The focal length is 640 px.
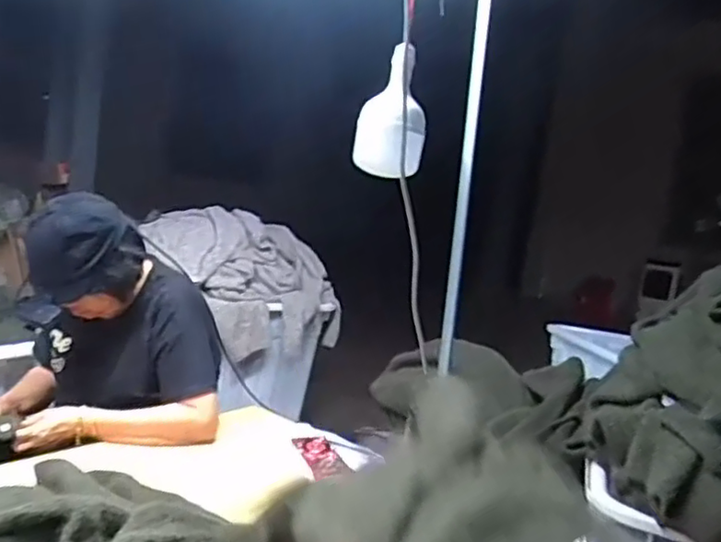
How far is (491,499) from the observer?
411 millimetres

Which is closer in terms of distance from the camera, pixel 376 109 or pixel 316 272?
pixel 376 109

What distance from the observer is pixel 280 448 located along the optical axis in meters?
1.26

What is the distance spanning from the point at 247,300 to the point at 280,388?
1.132ft

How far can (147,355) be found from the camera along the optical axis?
1.28m

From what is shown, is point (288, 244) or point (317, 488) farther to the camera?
point (288, 244)

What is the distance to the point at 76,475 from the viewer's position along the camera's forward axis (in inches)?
34.27

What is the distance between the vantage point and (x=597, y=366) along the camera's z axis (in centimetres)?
214.0

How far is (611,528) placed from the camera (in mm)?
1098

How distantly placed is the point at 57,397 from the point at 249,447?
0.43 metres

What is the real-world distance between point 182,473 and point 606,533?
78.1 centimetres

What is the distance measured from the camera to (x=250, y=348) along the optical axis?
2.18 meters

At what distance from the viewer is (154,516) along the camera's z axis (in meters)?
0.74

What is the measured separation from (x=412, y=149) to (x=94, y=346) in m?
0.76

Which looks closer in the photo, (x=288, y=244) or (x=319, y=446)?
(x=319, y=446)

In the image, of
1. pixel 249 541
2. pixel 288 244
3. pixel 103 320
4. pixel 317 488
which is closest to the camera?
pixel 317 488

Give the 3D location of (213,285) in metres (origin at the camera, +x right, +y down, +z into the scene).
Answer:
(-0.492, 0.048, 2.142)

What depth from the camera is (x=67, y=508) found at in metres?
0.72

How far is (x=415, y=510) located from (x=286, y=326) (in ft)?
6.14

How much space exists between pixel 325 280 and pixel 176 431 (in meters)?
1.32

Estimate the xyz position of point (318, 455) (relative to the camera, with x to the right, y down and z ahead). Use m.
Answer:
(-0.081, 0.353, 1.227)

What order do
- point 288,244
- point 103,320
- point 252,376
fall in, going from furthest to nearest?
point 288,244 > point 252,376 > point 103,320

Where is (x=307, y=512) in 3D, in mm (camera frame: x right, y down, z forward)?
(-39, 176, 470)
